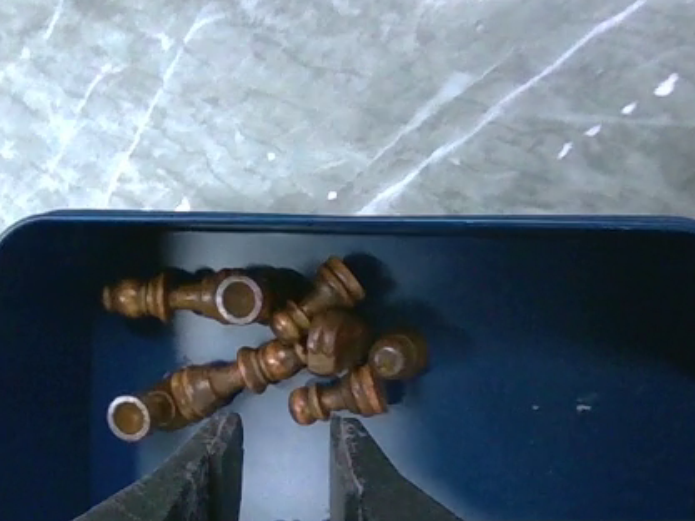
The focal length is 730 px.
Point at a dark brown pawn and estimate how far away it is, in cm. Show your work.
Position in the image: (355, 396)
Edges: (290, 410), (382, 387)
Span in the image = sqrt((382 - 290)^2 + (410 - 387)^2) = 95 px
Actual span ≈ 2.8 cm
Distance = focal length * actual span / span in the image = 730 * 2.8 / 95 = 21.5 cm
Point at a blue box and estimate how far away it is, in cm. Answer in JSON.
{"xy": [582, 413], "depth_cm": 20.1}
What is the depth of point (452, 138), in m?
0.209
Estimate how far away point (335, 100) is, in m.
0.217
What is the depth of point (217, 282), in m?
0.209
